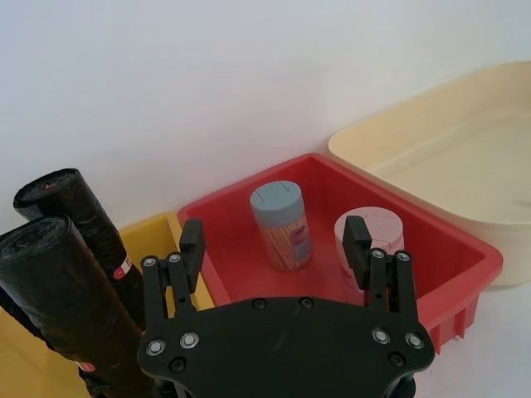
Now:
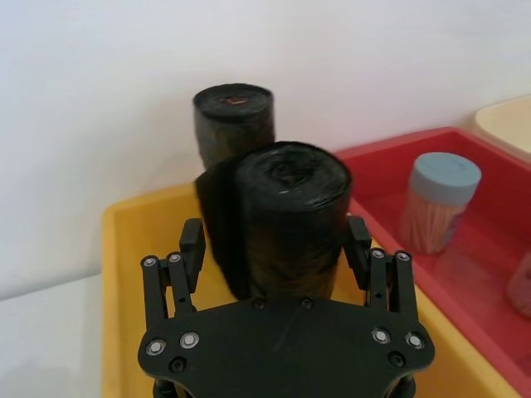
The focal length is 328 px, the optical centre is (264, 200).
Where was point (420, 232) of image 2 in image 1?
[276, 253]
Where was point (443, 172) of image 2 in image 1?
[272, 200]
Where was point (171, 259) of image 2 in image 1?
on the gripper
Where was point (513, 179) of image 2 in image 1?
[351, 190]
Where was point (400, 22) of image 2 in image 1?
[216, 87]
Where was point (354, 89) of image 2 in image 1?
[195, 146]
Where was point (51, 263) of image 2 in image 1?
out of view
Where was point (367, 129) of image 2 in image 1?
[224, 174]
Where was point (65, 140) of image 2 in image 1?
out of view
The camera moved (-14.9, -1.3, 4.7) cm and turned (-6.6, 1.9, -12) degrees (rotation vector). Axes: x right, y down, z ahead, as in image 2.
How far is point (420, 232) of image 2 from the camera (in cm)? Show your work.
Match in image 1: (276, 253)
Lens distortion: small
Without the rotation = (276, 253) rotated by (6.6, -1.9, 12) degrees = (258, 215)
Shift in x = 258 − 420 = -162 px
Pixels from centre = 258 − 264 = -6 px
Depth = (focal length × move right − pixels from centre × move ahead) / shift = (328 × (-14.9) − (-6) × 4.7) / (-162) = (-4887.2 − (-28.2)) / (-162) = -4859 / (-162) = 30.0 cm
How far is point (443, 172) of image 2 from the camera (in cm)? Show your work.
Match in image 1: (272, 200)
Lens distortion: small
Without the rotation = (272, 200) rotated by (6.6, -1.9, 12) degrees = (265, 163)
Shift in x = 265 − 443 = -178 px
Pixels from centre = 265 − 264 = 1 px
Depth = (focal length × move right − pixels from centre × move ahead) / shift = (328 × (-14.9) − 1 × 4.7) / (-178) = (-4887.2 − 4.7) / (-178) = -4891.9 / (-178) = 27.5 cm
